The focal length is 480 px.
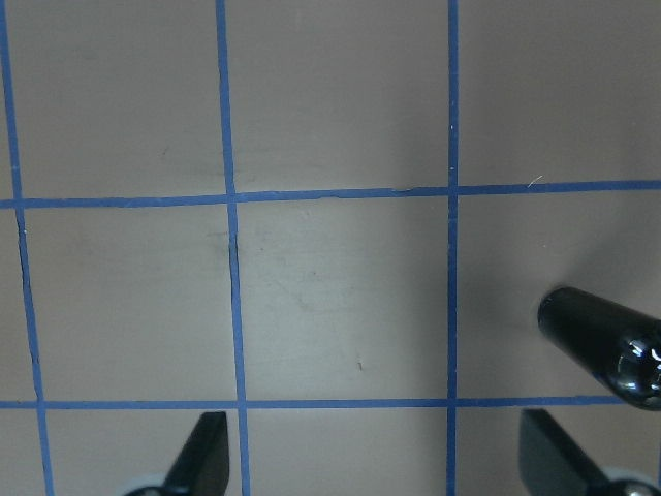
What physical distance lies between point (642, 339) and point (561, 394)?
0.195 metres

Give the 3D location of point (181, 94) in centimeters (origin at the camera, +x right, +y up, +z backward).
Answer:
(-16.5, 16.4, -51.2)

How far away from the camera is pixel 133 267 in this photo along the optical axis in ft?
1.765

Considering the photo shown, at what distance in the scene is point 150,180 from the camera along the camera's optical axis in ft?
1.722

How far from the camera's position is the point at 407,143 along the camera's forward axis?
0.508m

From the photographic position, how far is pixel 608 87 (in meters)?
0.492

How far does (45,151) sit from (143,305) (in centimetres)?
20.0

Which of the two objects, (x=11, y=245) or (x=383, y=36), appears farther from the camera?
(x=11, y=245)

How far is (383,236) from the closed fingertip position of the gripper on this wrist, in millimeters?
370

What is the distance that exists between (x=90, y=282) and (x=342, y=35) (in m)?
0.389

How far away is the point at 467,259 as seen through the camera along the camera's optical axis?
52.1cm

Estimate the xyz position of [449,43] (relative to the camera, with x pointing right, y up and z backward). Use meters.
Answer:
(0.119, 0.210, -0.494)

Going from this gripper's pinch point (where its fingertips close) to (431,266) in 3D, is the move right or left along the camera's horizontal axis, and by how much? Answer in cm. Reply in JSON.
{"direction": "right", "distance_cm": 9.3}

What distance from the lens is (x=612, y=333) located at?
1.265 feet

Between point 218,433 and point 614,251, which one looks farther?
point 614,251

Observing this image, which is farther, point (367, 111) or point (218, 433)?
point (367, 111)

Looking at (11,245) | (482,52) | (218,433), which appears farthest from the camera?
(11,245)

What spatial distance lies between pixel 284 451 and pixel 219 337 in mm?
154

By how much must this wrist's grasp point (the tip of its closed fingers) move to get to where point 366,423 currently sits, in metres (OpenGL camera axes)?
(0.024, -0.144, -0.389)

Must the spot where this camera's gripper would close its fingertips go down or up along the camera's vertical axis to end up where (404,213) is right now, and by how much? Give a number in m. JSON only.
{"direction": "up", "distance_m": 0.095}

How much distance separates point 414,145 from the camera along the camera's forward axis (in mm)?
508

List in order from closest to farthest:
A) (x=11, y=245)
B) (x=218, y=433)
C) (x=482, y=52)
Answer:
(x=218, y=433)
(x=482, y=52)
(x=11, y=245)

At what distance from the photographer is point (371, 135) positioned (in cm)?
50.9

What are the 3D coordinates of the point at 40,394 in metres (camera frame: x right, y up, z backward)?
(-0.348, -0.174, -0.562)

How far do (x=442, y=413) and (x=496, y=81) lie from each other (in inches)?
14.50

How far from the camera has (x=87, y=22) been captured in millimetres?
506

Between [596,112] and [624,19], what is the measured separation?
0.312 ft
